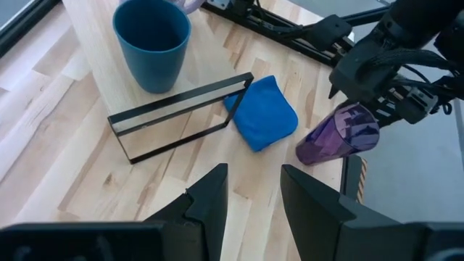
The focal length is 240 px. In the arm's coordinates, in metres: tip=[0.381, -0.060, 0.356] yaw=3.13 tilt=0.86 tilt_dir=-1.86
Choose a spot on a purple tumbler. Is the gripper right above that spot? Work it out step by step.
Purple tumbler: at (340, 135)
Going straight down, the gripper lands at: (179, 230)
Error right in the picture ≈ 0.233 m
Error up in the picture ≈ 0.140 m
Picture right, in the arm's axes = (cos(yaw), sin(yaw)) = (cos(3.13), sin(3.13)) = (-1.000, 0.012)
Picture up, in the arm's axes = (-sin(yaw), cos(yaw)) = (-0.012, -1.000)
Move = error right × picture right + error up × picture up = 0.233 × (-1.000, 0.012) + 0.140 × (-0.012, -1.000) = (-0.235, -0.137) m
Goal = tip + move = (0.381, -0.060) + (-0.235, -0.137) = (0.146, -0.197) m
Distance to move = √((-0.235)² + (-0.137)²) = 0.272 m
Lined up (within 0.02 m)? 0.272 ≥ 0.02, so no
